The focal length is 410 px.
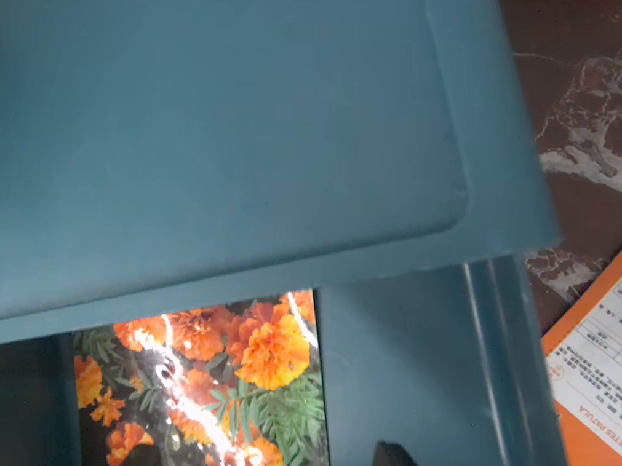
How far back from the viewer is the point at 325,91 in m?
0.090

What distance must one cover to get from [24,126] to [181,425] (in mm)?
119

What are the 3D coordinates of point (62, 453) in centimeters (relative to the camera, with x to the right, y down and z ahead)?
(-10.9, 9.0, 17.1)

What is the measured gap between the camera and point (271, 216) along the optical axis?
91 millimetres

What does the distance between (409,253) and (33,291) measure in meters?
0.098

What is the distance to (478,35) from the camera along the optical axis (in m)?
0.082

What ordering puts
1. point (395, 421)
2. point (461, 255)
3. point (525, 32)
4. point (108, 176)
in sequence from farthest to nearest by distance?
point (525, 32)
point (395, 421)
point (108, 176)
point (461, 255)

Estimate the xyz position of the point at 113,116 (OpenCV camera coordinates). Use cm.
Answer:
(-5.1, -2.8, 10.2)

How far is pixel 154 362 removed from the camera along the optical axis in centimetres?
16.7

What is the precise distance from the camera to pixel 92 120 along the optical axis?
4.06 inches

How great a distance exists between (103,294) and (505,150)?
9.4 centimetres

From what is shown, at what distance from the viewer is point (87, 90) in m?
0.104

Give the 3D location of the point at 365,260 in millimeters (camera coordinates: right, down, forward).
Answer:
(10, 5, 84)

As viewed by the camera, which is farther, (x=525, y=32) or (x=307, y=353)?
(x=525, y=32)

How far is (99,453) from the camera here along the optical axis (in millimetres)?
175

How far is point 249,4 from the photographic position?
0.096 metres

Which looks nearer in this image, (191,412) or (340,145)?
(340,145)

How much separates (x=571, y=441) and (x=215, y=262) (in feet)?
0.911

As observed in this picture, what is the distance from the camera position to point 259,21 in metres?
0.095

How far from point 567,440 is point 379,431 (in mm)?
185

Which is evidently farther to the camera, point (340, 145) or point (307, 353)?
point (307, 353)

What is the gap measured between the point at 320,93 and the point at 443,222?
0.036m

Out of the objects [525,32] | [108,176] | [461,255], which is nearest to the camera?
[461,255]
